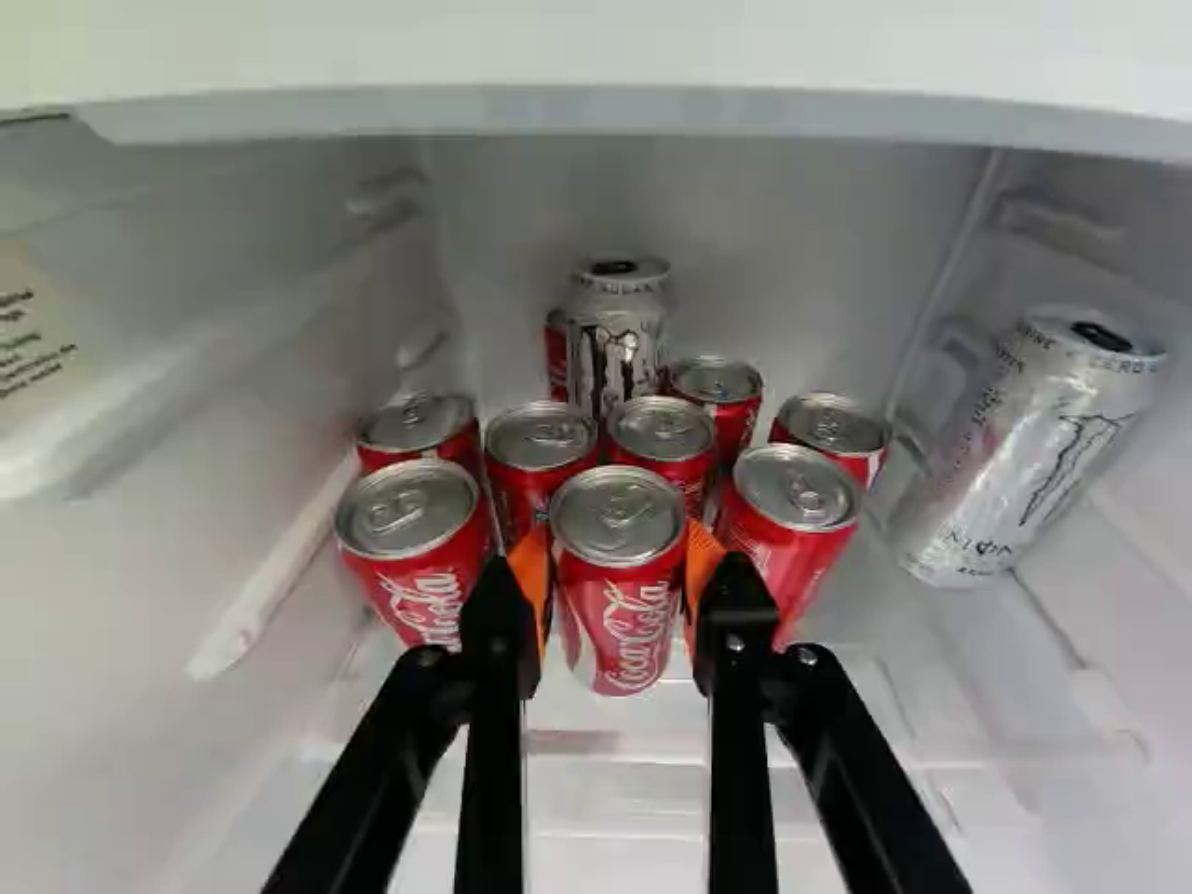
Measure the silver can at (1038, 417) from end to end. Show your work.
Actual size ≈ 15.7 cm
Edge pixels: (919, 575), (1113, 319)
Size in pixels = √((1113 − 919)² + (575 − 319)²) = 321 px
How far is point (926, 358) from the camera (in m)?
0.348
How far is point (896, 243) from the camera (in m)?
0.312
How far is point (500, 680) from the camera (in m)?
0.116
